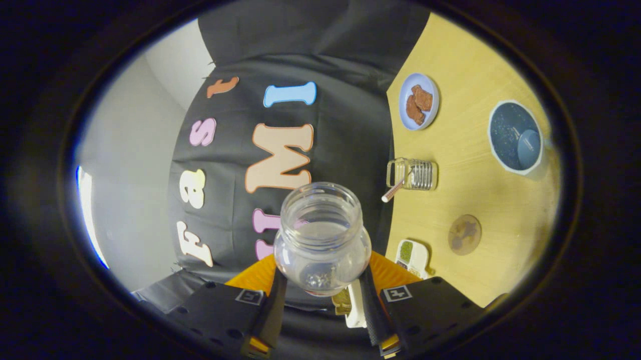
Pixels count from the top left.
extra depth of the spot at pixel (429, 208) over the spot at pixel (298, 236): 9.6 inches
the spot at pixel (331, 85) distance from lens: 29.0 inches
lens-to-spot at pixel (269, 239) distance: 27.3 inches
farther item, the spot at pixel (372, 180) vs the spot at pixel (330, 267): the spot at pixel (372, 180)
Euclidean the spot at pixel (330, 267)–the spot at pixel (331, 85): 37.3 inches
